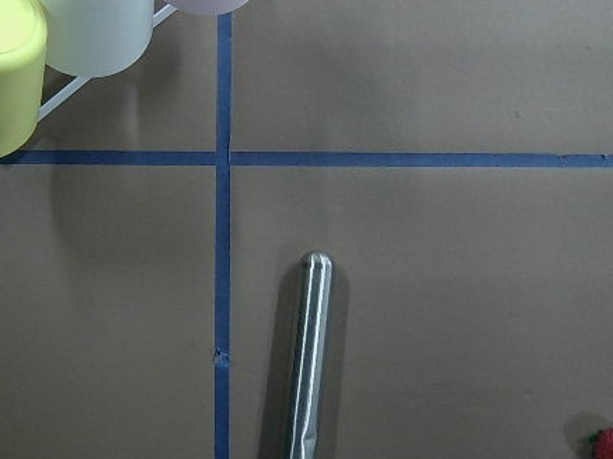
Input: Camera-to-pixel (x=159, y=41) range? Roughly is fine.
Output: In this image, the depth of pixel (x=159, y=41) is roughly 17 inches.
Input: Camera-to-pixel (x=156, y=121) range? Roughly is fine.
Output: In this image, the depth of pixel (x=156, y=121) is roughly 17 inches.
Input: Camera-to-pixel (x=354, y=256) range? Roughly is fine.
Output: In this image, the depth of pixel (x=354, y=256) is roughly 18 inches.
